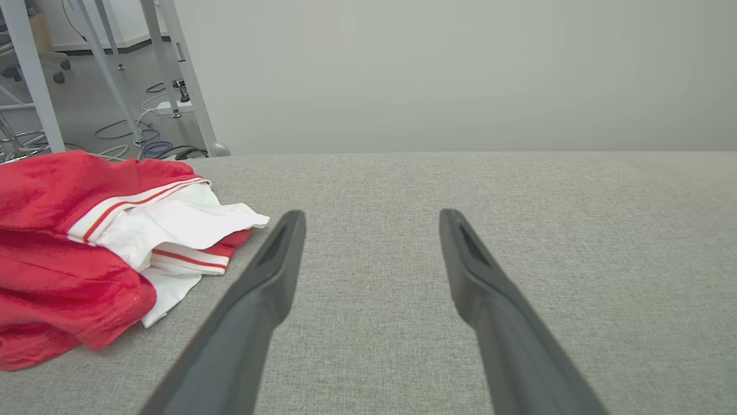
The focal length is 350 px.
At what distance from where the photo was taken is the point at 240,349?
0.214ft

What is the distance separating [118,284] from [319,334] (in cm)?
15.2

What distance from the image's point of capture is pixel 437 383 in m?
0.22

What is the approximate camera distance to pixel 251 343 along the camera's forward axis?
0.07m

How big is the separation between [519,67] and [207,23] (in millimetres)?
563

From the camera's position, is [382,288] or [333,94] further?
[333,94]

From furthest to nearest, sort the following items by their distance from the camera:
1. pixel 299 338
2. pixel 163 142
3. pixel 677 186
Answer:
pixel 163 142
pixel 677 186
pixel 299 338

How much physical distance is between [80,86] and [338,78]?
2201 millimetres

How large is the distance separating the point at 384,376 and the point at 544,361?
0.18m

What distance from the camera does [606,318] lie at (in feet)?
0.81

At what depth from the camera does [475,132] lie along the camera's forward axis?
683mm

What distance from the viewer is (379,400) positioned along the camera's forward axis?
0.690 feet

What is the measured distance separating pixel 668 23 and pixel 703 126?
0.23 metres

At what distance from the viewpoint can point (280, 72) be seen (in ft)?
2.10

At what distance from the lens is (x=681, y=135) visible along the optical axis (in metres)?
0.65

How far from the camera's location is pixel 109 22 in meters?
2.39

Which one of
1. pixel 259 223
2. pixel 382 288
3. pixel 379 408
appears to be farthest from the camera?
pixel 259 223

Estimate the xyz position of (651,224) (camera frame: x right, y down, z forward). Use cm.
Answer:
(26.6, 1.6, 32.3)

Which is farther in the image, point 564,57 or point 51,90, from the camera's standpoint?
point 51,90

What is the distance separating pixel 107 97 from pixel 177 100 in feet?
1.85

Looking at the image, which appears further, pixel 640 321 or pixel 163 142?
pixel 163 142

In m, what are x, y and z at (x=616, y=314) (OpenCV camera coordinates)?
(0.177, 0.077, 0.247)

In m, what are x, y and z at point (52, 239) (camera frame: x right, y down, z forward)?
(-0.231, 0.024, 0.237)
